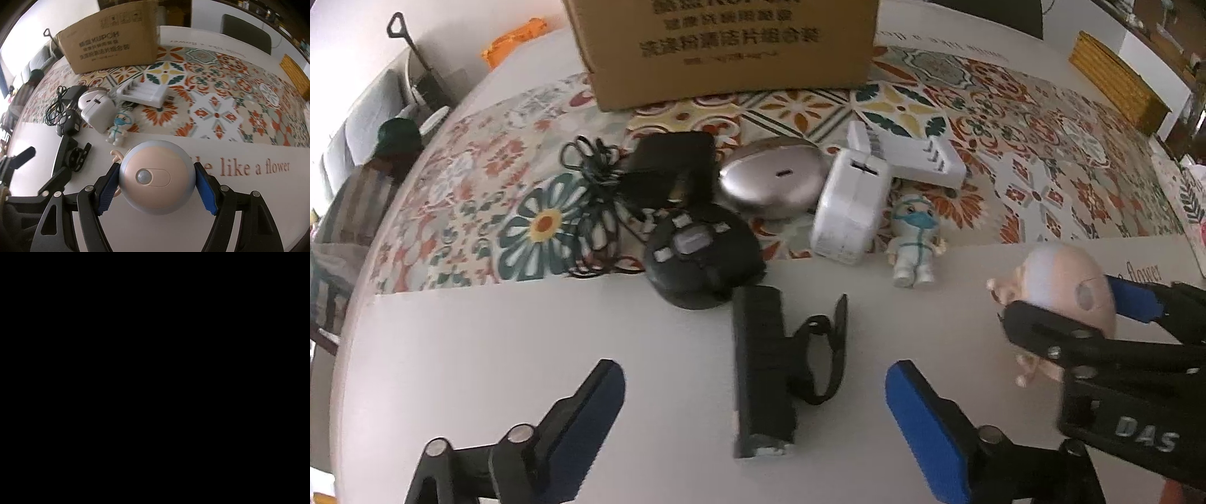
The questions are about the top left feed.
Prompt: Estimate the distance between the camera and the round pink night light located at (156, 179). Report lengths in centimetres. Roughly is fine.
Response: 9

Prompt: Estimate the distance between the camera and the white plug adapter located at (98, 114). Report lengths in centimetres. Roughly is fine.
Response: 14

Prompt: Estimate the distance between the camera and the little masked figurine located at (118, 129). Report lengths in centimetres. Roughly is fine.
Response: 15

Prompt: Estimate the distance between the camera and the surface at (105, 85). Report lengths in centimetres. Roughly is fine.
Response: 22

Prompt: Estimate the distance between the camera and the surface at (119, 117). Report lengths in centimetres. Roughly is fine.
Response: 15

Prompt: Estimate the distance between the camera and the surface at (99, 125). Report lengths in centimetres. Roughly is fine.
Response: 15

